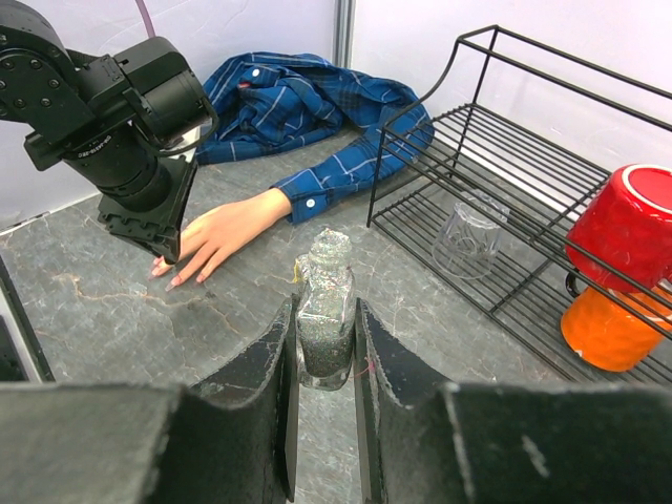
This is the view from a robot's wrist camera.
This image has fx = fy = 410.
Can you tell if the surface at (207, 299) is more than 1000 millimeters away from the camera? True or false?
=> false
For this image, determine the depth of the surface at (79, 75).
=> 28.2 centimeters.
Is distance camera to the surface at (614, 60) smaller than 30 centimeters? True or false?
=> false
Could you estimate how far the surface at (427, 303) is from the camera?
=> 52.6 centimeters or so.
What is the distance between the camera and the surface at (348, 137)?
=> The camera is 77.6 centimeters from the surface at (348, 137).
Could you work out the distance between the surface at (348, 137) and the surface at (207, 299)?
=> That's roughly 42.4 centimeters.
